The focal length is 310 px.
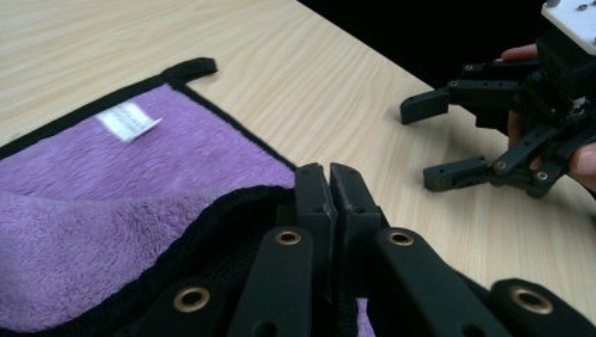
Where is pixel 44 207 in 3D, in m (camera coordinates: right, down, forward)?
(-0.105, 0.016, 0.126)

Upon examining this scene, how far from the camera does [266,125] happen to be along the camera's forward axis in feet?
0.69

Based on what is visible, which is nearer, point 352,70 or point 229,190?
point 229,190

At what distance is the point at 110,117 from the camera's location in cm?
16.3

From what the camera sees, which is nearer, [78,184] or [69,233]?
[69,233]

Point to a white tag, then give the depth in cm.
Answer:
[128,122], 16.4 cm

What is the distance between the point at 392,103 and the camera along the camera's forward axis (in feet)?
0.96

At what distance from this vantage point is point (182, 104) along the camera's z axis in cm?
18.7

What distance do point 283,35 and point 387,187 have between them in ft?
0.58

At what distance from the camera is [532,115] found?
0.22 metres

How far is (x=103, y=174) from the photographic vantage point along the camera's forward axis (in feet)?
0.47

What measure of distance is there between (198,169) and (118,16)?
0.497 ft

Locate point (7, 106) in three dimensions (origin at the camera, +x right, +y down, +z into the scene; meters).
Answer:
(-0.145, -0.031, 0.152)

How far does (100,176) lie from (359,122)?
0.18m

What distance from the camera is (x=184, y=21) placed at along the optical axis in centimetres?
24.9

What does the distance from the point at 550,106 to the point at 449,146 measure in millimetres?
86

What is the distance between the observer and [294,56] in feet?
0.91

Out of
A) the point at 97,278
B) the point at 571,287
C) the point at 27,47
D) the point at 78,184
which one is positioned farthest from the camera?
the point at 571,287
